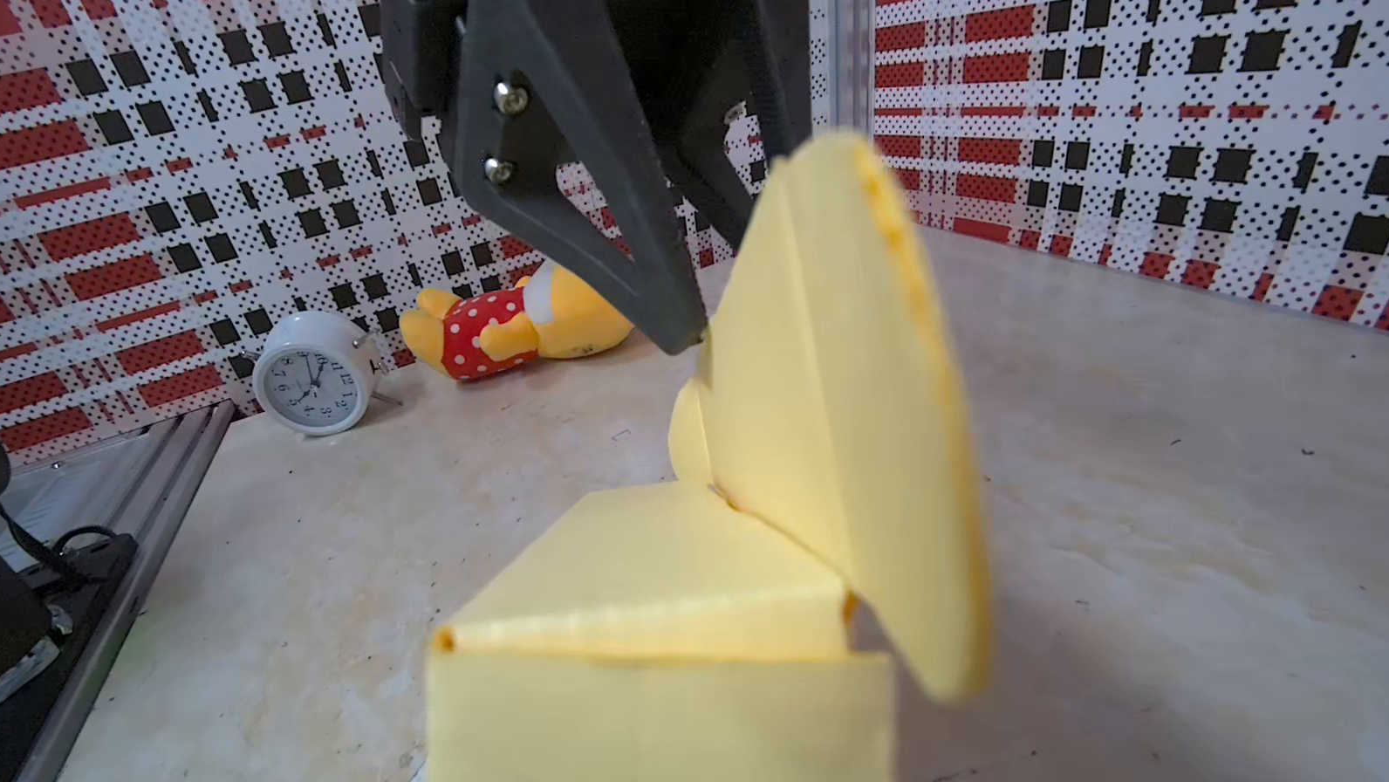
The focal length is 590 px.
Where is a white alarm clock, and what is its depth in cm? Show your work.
Pixel: (313, 376)
Edges: (290, 426), (344, 317)
Size in the image = sqrt((344 - 290)^2 + (426 - 317)^2) = 122 px
Actual size: about 9.5 cm
Distance from the camera = focal length * actual size / size in the image = 590 * 9.5 / 122 = 45.9 cm
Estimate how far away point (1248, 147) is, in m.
0.408
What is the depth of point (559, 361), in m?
0.511
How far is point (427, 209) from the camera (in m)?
0.584
